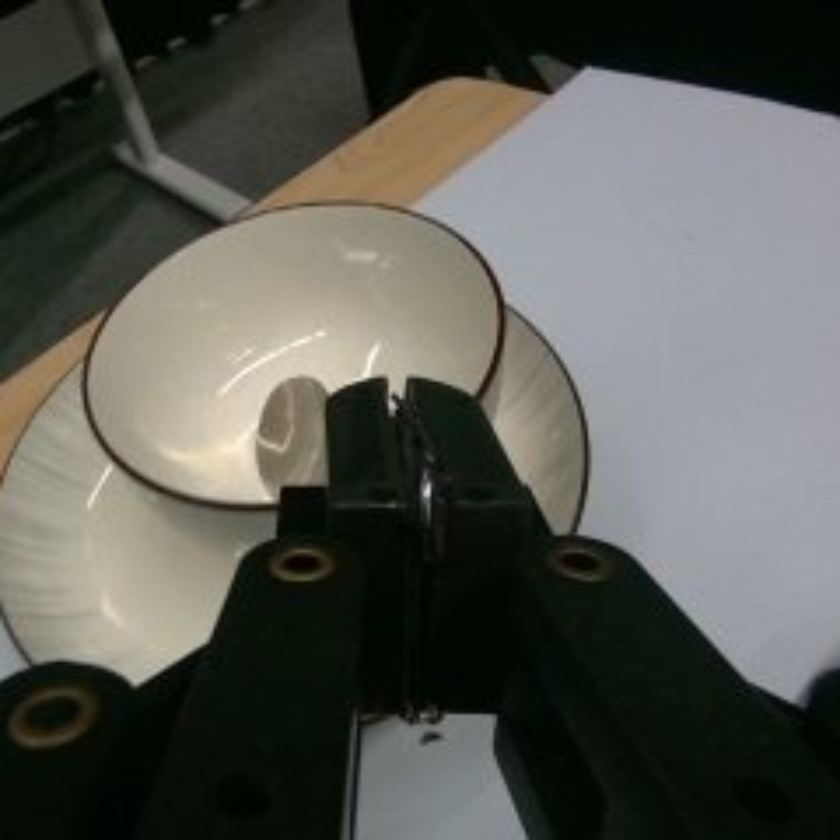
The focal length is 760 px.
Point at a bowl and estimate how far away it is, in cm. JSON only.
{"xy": [334, 292], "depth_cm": 24.0}
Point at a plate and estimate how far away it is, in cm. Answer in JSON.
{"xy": [117, 554], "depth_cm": 23.9}
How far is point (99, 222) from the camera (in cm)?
157.4
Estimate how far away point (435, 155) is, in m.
0.404
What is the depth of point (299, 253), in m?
0.238
